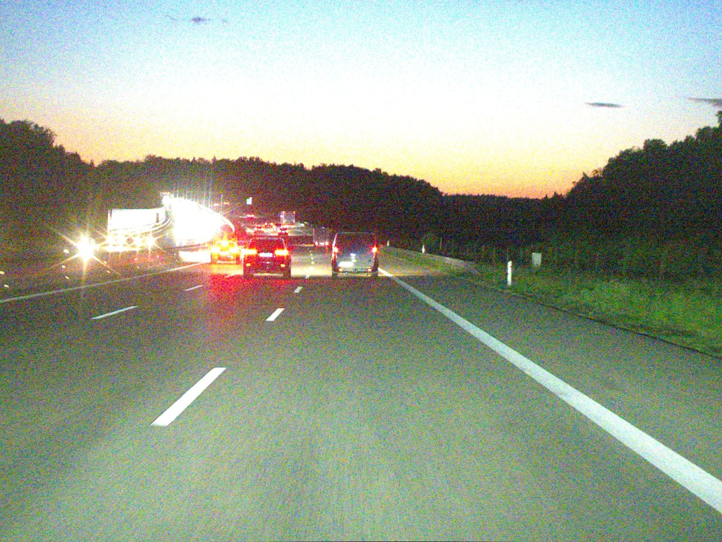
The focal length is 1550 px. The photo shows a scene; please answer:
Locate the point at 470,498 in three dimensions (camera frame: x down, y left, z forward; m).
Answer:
(1.39, -0.67, 9.51)

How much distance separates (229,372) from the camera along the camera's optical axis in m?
18.6

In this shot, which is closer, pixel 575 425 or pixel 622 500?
pixel 622 500

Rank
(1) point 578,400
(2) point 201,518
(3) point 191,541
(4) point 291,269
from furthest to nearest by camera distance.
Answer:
1. (4) point 291,269
2. (1) point 578,400
3. (2) point 201,518
4. (3) point 191,541

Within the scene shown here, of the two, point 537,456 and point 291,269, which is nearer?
point 537,456

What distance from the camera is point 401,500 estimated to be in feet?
31.0

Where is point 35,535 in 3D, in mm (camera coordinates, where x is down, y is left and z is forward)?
(1401, 1733, 8268)

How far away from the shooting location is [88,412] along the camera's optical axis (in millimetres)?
14227

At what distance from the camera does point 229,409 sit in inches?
575

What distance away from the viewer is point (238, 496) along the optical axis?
31.5 feet

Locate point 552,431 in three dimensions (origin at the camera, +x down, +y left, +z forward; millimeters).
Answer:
(1364, -1636, 13219)

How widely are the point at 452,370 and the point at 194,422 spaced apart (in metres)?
6.55

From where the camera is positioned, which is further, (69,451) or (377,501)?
(69,451)

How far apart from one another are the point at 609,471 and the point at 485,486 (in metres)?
1.30

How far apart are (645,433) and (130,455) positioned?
4493 millimetres

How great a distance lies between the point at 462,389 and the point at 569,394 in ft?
3.84

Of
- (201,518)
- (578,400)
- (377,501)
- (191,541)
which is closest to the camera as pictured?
(191,541)

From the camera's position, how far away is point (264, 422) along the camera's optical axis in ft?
44.8

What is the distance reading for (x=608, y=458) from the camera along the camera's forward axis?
37.7 feet

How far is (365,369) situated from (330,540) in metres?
11.5

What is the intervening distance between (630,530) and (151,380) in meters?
9.81

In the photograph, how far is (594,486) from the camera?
10.1 m

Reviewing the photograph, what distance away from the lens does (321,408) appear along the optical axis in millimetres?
14780
